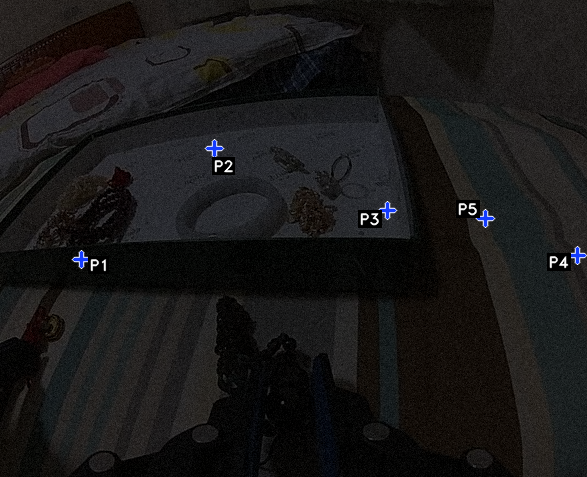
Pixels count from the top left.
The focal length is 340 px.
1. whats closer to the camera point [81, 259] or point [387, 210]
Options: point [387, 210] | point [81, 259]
point [81, 259]
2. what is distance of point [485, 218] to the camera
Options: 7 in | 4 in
7 in
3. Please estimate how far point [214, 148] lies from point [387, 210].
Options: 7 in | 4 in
7 in
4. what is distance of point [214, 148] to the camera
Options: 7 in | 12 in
12 in
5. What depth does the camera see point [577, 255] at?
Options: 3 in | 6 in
6 in
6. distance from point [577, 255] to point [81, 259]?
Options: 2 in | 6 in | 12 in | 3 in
12 in
